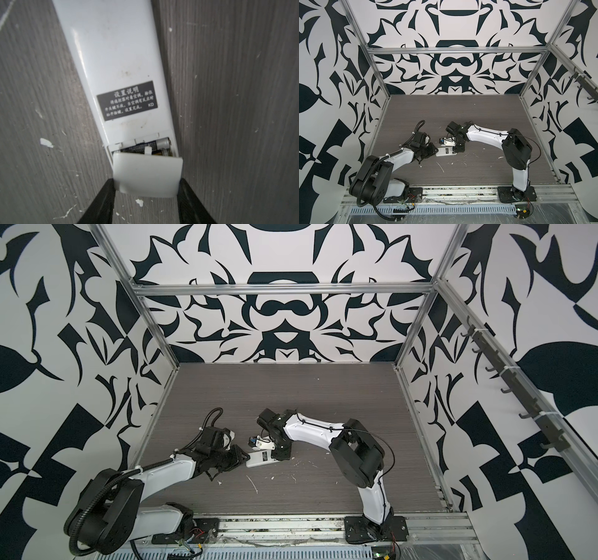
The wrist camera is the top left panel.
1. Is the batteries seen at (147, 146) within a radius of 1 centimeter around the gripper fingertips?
no
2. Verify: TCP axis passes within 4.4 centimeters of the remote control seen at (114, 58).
no
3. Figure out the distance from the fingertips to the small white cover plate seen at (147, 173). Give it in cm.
1.7
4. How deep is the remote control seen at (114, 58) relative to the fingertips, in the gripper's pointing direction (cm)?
2.0
